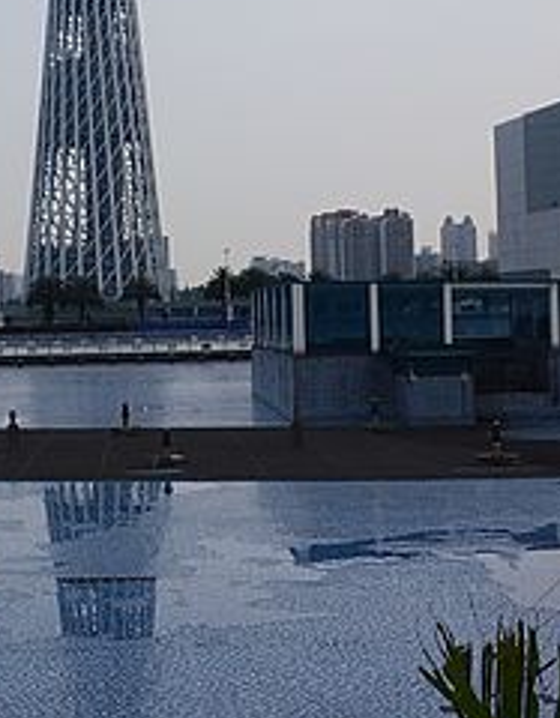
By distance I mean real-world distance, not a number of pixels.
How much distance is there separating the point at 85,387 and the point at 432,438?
52.2 ft

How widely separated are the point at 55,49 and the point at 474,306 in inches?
2168

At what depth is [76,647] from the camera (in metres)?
10.9

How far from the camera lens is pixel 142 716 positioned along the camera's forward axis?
30.5 ft

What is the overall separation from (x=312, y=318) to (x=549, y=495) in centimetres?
1021

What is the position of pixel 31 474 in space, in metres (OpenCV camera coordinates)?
(-3.32, 1.53, 19.64)

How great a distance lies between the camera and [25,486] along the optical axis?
18.7 metres

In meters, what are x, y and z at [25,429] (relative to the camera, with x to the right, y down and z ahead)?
(-4.45, 1.22, 25.63)

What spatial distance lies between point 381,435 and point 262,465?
4438 millimetres

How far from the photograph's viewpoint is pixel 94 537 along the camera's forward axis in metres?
15.4

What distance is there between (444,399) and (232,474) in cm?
783

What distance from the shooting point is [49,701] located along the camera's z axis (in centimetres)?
958

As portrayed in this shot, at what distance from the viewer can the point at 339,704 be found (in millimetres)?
9444

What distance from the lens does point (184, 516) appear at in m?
16.5

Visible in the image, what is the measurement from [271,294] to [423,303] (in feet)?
18.3

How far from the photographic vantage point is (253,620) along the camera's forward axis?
1179cm

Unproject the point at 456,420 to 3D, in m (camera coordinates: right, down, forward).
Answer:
(3.08, 1.06, 26.32)

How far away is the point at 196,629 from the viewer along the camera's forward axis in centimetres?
1150
